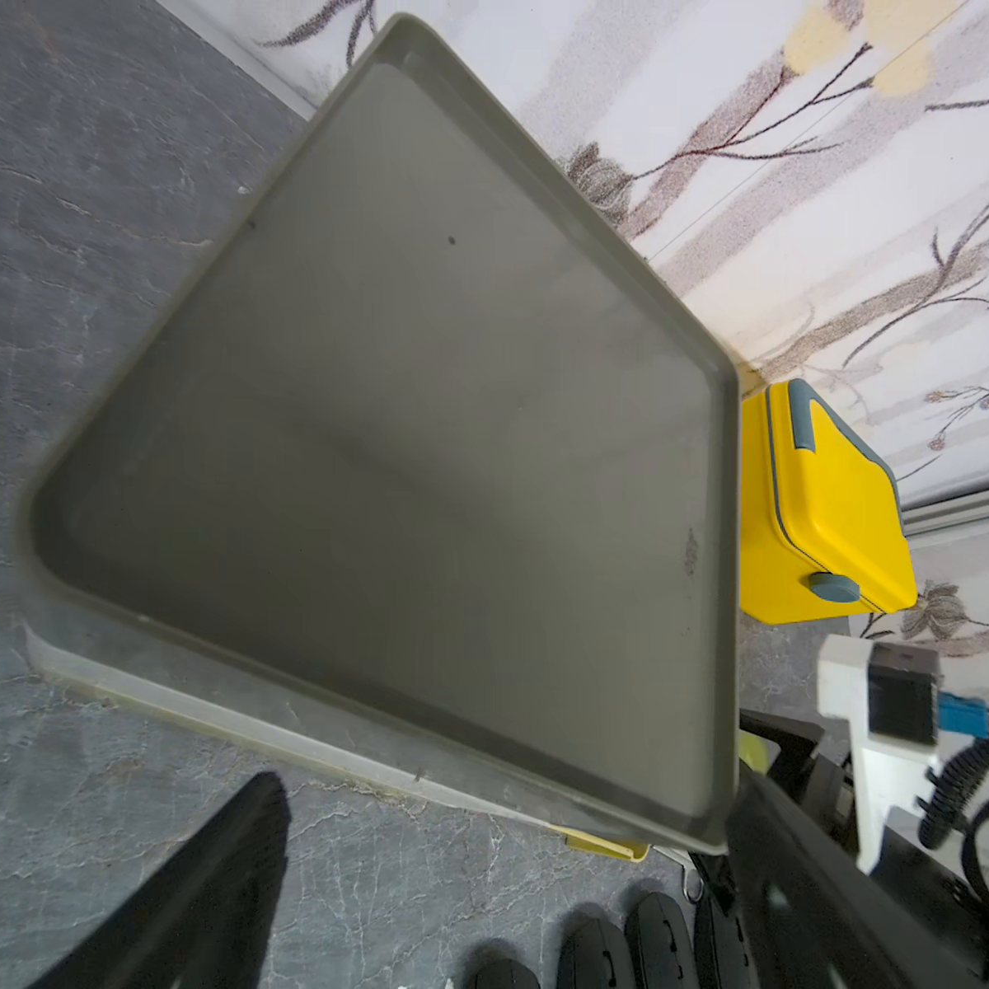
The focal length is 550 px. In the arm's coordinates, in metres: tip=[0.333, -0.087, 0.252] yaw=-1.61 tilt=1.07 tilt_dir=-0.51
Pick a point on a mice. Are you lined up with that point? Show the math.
Mice: pixel (658, 932)
Where the gripper would land if lowered vertically: (181, 774)
Gap right in the picture ≈ 0.324 m
Gap up in the picture ≈ -0.100 m
Picture right, in the arm's axes = (cos(yaw), sin(yaw)) = (cos(-1.61), sin(-1.61)) = (-0.039, -0.999)
Picture up, in the arm's axes = (-sin(yaw), cos(yaw)) = (0.999, -0.039)
Move = gap right × picture right + gap up × picture up = 0.324 × (-0.039, -0.999) + (-0.100) × (0.999, -0.039) = (-0.113, -0.320) m
Goal = tip + move = (0.333, -0.087) + (-0.113, -0.320) = (0.220, -0.407) m
Distance to move = √((-0.113)² + (-0.320)²) = 0.339 m
Lined up (within 0.02 m)? 0.339 ≥ 0.02, so no
